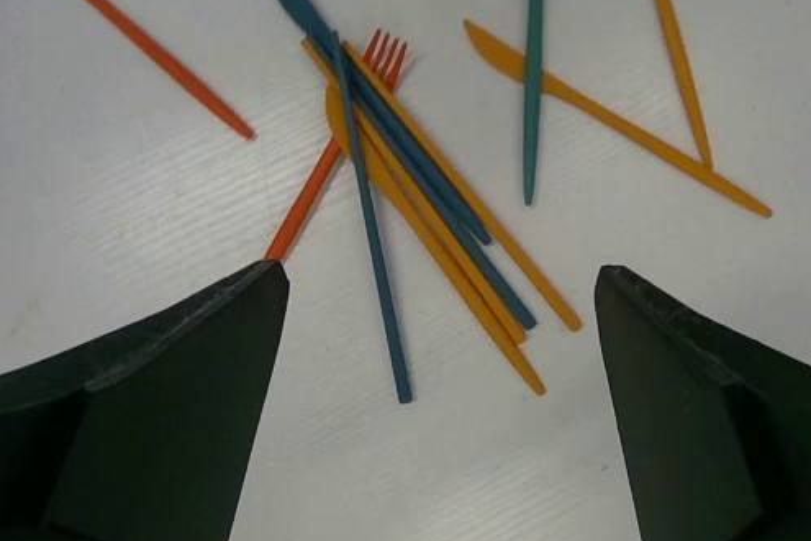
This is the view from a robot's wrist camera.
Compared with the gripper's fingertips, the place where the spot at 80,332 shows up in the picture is lower.
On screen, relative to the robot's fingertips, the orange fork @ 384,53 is higher.
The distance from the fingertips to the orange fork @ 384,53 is 20.9 centimetres.
